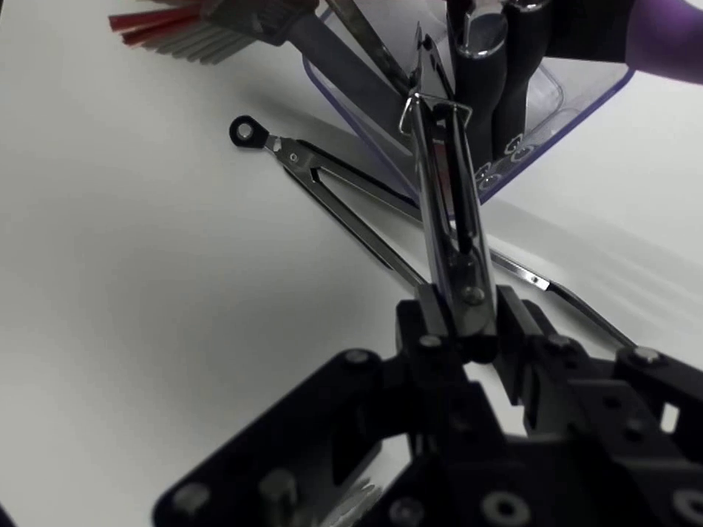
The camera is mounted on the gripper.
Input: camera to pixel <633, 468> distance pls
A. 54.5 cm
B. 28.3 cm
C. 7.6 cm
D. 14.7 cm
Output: C. 7.6 cm
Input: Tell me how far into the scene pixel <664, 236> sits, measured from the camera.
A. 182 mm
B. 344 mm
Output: B. 344 mm
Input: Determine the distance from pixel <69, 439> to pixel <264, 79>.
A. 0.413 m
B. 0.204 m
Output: A. 0.413 m
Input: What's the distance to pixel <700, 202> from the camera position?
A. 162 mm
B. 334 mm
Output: B. 334 mm
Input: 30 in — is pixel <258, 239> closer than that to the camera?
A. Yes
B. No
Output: A. Yes
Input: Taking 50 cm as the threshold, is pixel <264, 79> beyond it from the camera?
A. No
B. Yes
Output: A. No
